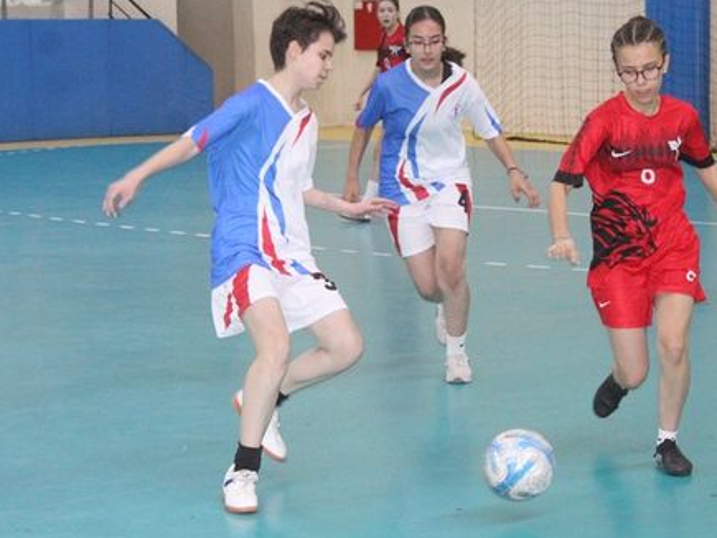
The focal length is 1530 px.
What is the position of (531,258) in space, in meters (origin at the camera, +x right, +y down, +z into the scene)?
(1.39, -0.09, 12.30)

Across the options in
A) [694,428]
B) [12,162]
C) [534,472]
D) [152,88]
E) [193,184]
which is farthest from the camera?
[152,88]

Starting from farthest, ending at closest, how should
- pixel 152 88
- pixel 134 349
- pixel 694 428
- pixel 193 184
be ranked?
pixel 152 88 > pixel 193 184 > pixel 134 349 > pixel 694 428

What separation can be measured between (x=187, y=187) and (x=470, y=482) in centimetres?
1348

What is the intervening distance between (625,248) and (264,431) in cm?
161

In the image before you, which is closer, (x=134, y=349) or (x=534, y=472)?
(x=534, y=472)

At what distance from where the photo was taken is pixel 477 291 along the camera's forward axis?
424 inches

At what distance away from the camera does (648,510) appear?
5625mm

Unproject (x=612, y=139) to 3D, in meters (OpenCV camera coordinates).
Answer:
(1.01, -0.51, 6.07)

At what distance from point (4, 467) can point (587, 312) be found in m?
4.51

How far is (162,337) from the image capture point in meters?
9.32

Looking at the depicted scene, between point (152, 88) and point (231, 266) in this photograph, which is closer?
point (231, 266)

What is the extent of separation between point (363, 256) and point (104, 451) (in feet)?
20.3

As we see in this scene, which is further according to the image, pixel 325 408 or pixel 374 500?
pixel 325 408

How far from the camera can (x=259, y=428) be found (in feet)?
18.9

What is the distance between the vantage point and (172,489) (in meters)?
6.06

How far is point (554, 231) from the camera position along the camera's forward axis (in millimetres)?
5980

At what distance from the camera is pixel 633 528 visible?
5.42m

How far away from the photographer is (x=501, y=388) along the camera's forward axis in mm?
7743

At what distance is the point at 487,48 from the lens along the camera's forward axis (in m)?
28.4

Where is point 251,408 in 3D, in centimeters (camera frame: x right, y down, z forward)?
(-40, 52, 574)

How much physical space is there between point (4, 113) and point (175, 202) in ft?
37.5

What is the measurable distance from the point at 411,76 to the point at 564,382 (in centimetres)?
176
